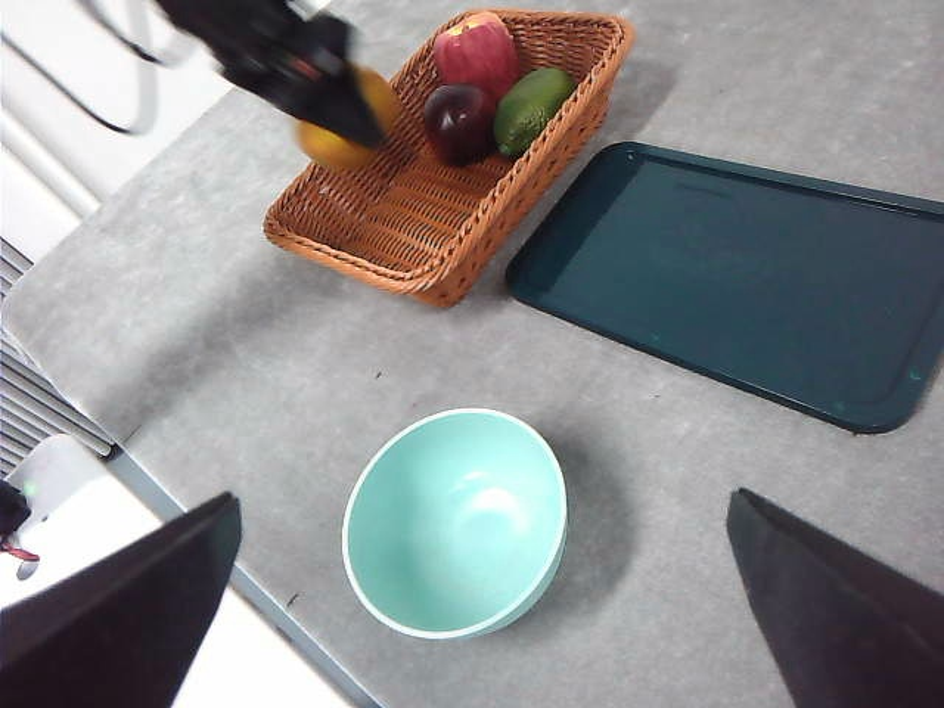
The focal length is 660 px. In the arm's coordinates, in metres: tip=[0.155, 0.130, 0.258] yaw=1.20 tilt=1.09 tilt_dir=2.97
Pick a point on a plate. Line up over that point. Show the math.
Plate: at (738, 279)
Spot straight below the gripper: below the image
Offset right in the image: about 0.086 m
Offset up in the image: about 0.246 m
Image right, in the arm's axes = (cos(yaw), sin(yaw)) = (cos(1.20), sin(1.20)) = (0.362, 0.932)
Image up, in the arm's axes = (-sin(yaw), cos(yaw)) = (-0.932, 0.362)
Move = offset right * image right + offset up * image up = 0.086 * (0.362, 0.932) + 0.246 * (-0.932, 0.362) = (-0.198, 0.169) m
New position = tip + move = (0.155, 0.130) + (-0.198, 0.169) = (-0.043, 0.299) m
Length of the move = sqrt((-0.198)^2 + 0.169^2) = 0.260 m
Lined up before moving (within 0.02 m)? 0.260 >= 0.02, so no
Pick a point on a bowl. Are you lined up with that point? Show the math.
Bowl: at (453, 525)
Spot straight below the gripper: below the image
Offset right in the image: about -0.103 m
Offset up in the image: about 0.111 m
Image right, in the arm's axes = (cos(yaw), sin(yaw)) = (cos(1.20), sin(1.20)) = (0.362, 0.932)
Image up, in the arm's axes = (-sin(yaw), cos(yaw)) = (-0.932, 0.362)
Move = offset right * image right + offset up * image up = -0.103 * (0.362, 0.932) + 0.111 * (-0.932, 0.362) = (-0.141, -0.056) m
New position = tip + move = (0.155, 0.130) + (-0.141, -0.056) = (0.014, 0.074) m
Length of the move = sqrt((-0.141)^2 + (-0.056)^2) = 0.152 m
Lined up (within 0.02 m)? 0.152 >= 0.02, so no
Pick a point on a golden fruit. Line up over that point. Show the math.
Golden fruit: at (335, 146)
Spot straight below the gripper: below the image
Offset right in the image: about -0.151 m
Offset up in the image: about 0.348 m
Image right, in the arm's axes = (cos(yaw), sin(yaw)) = (cos(1.20), sin(1.20)) = (0.362, 0.932)
Image up, in the arm's axes = (-sin(yaw), cos(yaw)) = (-0.932, 0.362)
Move = offset right * image right + offset up * image up = -0.151 * (0.362, 0.932) + 0.348 * (-0.932, 0.362) = (-0.379, -0.015) m
New position = tip + move = (0.155, 0.130) + (-0.379, -0.015) = (-0.224, 0.115) m
Length of the move = sqrt((-0.379)^2 + (-0.015)^2) = 0.379 m
Lined up before moving (within 0.02 m)? 0.379 >= 0.02, so no
